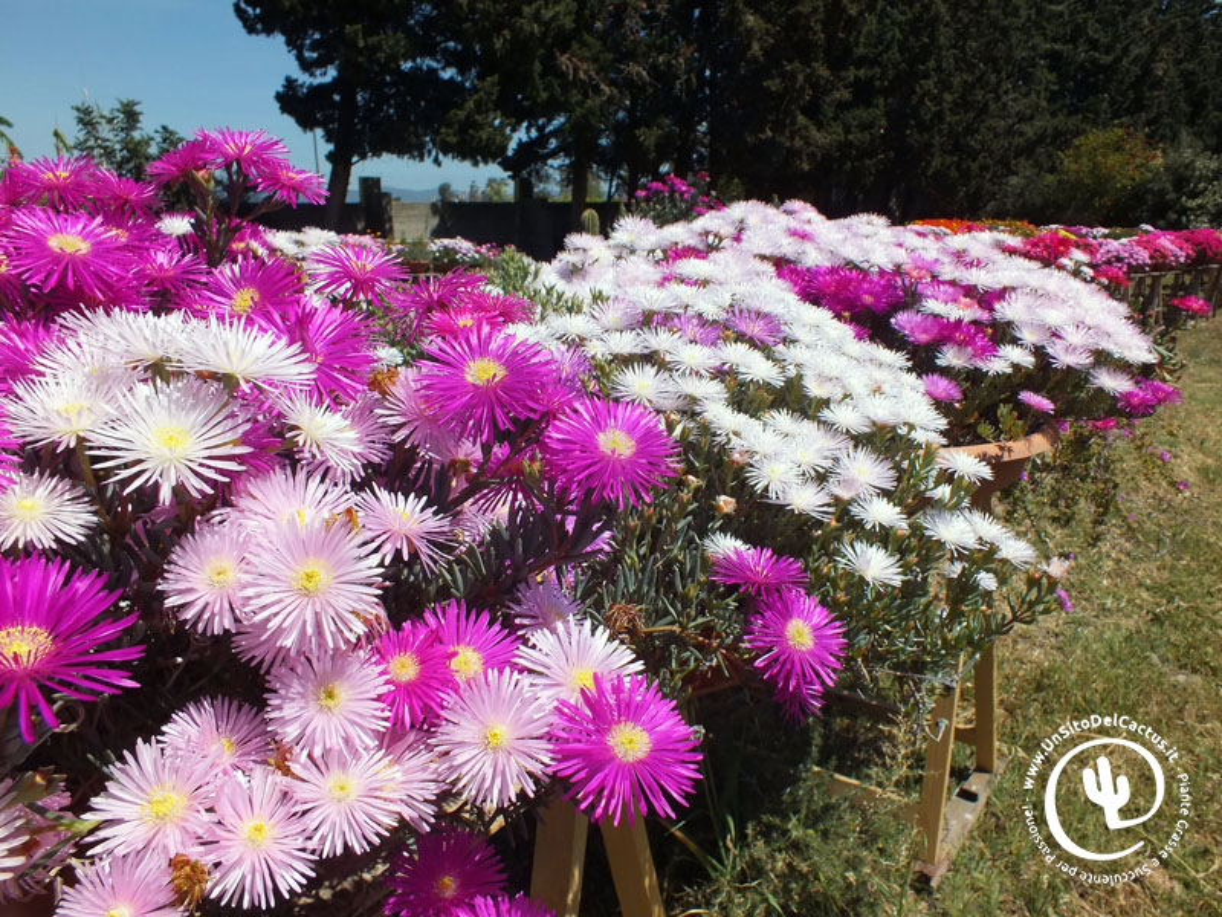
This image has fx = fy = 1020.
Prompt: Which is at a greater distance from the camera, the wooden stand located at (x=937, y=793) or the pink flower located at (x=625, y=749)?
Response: wooden stand

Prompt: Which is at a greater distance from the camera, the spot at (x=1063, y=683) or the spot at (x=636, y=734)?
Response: spot at (x=1063, y=683)

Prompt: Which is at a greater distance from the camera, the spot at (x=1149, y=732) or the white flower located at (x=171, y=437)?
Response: spot at (x=1149, y=732)

